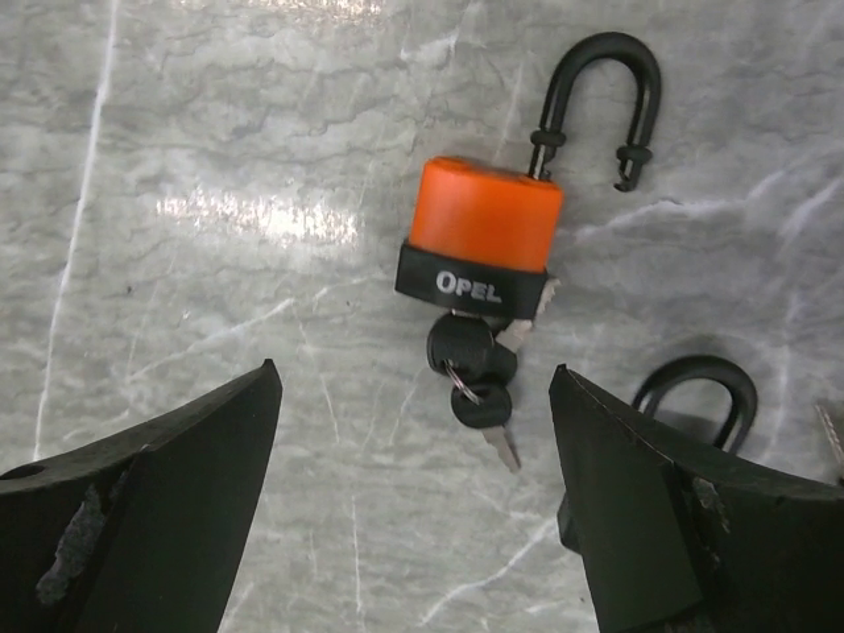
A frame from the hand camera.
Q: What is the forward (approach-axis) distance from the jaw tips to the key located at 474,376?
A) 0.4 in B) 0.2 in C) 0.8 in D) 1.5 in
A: C
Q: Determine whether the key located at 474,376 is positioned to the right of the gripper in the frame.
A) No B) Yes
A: B
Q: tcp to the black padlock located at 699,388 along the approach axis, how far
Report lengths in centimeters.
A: 2.0 cm
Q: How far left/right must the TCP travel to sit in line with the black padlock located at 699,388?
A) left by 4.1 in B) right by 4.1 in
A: B
